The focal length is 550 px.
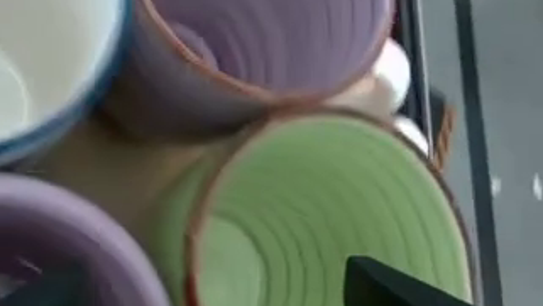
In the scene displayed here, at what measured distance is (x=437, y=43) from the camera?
1821 mm

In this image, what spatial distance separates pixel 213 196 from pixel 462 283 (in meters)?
0.079

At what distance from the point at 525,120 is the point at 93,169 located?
190.6 centimetres

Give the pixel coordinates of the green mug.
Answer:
(330, 273)

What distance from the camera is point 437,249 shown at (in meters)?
0.172

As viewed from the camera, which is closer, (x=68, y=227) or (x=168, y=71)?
(x=68, y=227)

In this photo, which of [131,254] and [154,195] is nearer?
[131,254]

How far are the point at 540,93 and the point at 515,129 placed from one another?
0.619 feet

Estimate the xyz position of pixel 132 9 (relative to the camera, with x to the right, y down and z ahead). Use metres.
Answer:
(-0.035, -0.036, 0.137)

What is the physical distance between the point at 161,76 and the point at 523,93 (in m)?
1.980

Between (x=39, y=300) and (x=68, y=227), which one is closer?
(x=39, y=300)

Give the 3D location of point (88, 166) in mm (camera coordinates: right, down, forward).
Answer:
(-75, 5, 219)

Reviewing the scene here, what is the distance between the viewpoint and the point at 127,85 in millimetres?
168

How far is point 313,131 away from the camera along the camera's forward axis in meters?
0.160

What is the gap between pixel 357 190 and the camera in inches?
7.08

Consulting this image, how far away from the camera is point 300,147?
168mm

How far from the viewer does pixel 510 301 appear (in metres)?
1.701

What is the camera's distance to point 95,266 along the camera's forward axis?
0.124 m
